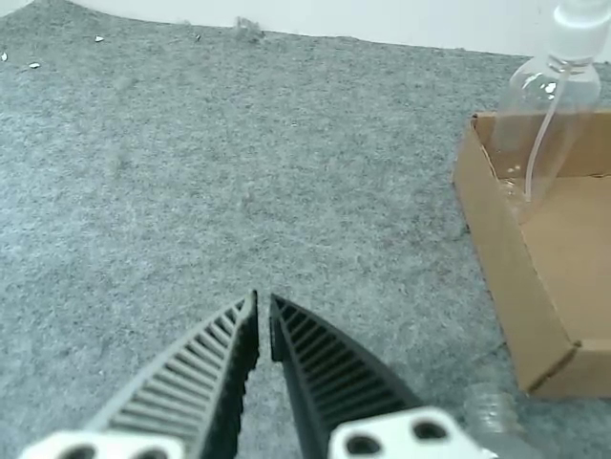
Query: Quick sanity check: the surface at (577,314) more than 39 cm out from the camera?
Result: no
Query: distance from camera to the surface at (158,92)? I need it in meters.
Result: I'd say 0.341 m.
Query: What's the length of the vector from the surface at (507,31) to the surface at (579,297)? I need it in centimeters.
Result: Straight line: 25.1 cm.
